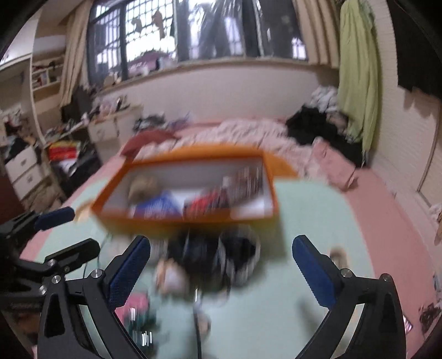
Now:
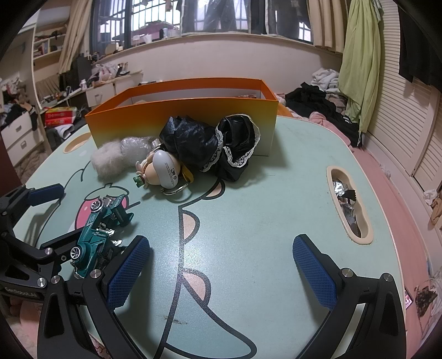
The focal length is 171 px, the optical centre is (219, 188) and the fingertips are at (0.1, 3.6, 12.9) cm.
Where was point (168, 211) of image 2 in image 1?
[185, 312]
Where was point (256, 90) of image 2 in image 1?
[257, 163]
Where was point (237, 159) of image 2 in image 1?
[240, 267]
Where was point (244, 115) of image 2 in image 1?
[244, 226]
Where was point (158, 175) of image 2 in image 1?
[172, 287]
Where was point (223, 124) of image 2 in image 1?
[226, 239]
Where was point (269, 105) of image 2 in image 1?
[268, 220]
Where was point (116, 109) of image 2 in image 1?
[125, 219]
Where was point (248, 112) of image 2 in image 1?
[248, 222]
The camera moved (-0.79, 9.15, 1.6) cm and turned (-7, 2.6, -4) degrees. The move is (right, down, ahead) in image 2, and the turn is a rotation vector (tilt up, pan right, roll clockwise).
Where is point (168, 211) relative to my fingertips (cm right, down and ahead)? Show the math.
Same point in image 1: (185, 312)
Lens distortion: too large to triangulate
Depth by eye ≈ 14.1 cm
Right of the camera ≈ -4.4 cm
Down from the camera ≈ 2.0 cm
From the fingertips = (right, down, depth) - fingertips = (-4.4, 2.0, 14.1) - (0.1, 3.6, 12.9) = (-4.5, -1.6, 1.2) cm
Would closing now pinch that exact spot? no
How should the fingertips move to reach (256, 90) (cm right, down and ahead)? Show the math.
Same point in image 1: (257, 163)
Lens distortion: too large to triangulate
Depth by eye ≈ 24.2 cm
Right of the camera ≈ 5.9 cm
Down from the camera ≈ -15.9 cm
From the fingertips = (right, down, depth) - fingertips = (5.9, -15.9, 24.2) - (0.1, 3.6, 12.9) = (5.8, -19.5, 11.3) cm
Would closing now pinch that exact spot? no
